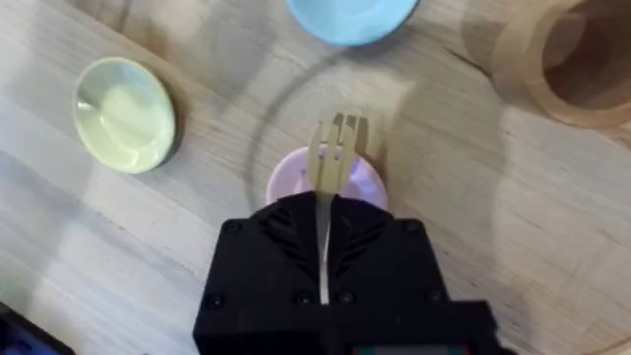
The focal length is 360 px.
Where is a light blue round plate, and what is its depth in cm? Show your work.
Location: (349, 23)
Edges: (299, 22), (403, 22)
Apparent size = 403 - 299 = 104 px
Real size ~ 5.9 cm
Distance = focal length * real size / apparent size = 360 * 5.9 / 104 = 20.4 cm
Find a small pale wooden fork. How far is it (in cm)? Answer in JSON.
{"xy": [329, 167], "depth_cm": 20.3}
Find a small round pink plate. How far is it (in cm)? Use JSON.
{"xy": [365, 188], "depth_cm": 22.4}
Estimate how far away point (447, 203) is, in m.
0.225
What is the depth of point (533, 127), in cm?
20.4
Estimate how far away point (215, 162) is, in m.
0.254
